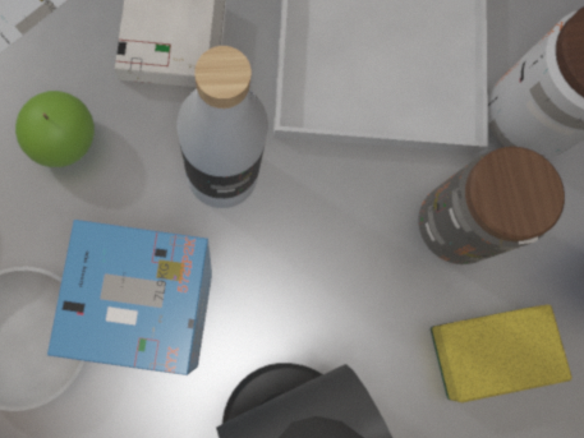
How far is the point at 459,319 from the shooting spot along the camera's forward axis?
60.9 centimetres

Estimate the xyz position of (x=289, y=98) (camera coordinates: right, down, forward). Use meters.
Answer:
(-0.002, -0.103, 0.625)

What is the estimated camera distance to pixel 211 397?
0.58m

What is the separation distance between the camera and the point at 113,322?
0.39 metres

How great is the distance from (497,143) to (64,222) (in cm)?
37.1

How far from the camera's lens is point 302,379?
554 millimetres

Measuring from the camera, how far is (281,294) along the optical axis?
23.56 inches

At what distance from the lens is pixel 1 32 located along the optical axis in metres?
0.61

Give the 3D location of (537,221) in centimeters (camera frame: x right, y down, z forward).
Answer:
(15.9, 0.1, 49.3)

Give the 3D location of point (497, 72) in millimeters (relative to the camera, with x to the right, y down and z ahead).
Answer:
(180, -129, 650)

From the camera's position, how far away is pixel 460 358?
0.57m

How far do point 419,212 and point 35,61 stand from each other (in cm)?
35.1

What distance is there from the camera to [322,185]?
61.7 cm

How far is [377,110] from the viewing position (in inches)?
24.82
